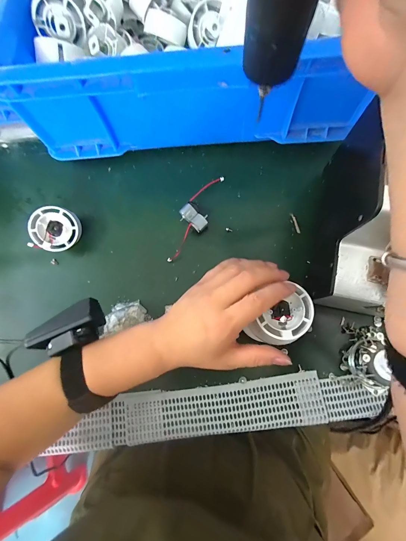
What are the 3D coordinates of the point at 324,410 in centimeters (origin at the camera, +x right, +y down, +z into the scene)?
(13.6, 15.7, 29.0)

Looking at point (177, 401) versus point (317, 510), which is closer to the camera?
point (177, 401)

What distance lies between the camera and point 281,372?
303 millimetres

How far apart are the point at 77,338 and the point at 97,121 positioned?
0.249 meters

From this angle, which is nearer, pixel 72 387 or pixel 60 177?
pixel 72 387

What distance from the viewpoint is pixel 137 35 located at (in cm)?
35.8

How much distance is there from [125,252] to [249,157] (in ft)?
0.706

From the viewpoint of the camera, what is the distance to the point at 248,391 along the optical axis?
0.987 ft

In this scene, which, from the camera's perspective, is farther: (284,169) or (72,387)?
(284,169)

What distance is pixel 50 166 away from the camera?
37.3cm

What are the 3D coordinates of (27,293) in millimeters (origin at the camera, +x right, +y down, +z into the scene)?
(-232, 30, 343)

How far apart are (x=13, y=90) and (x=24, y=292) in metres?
0.229

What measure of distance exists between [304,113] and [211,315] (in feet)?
0.861

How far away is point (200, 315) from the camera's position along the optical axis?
8.77 inches

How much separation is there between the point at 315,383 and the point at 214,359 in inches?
5.90

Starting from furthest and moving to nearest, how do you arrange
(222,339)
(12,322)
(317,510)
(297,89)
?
(317,510), (12,322), (297,89), (222,339)

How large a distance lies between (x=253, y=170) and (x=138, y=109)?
0.163 m

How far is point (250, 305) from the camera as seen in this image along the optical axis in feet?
0.684

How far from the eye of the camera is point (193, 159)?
1.200 ft

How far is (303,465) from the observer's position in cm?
37.9

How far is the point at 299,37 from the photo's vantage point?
14.0 cm

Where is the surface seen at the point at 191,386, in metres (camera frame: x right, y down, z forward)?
(-0.013, 0.137, 0.304)

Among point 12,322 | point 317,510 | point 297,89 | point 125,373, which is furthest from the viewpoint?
point 317,510
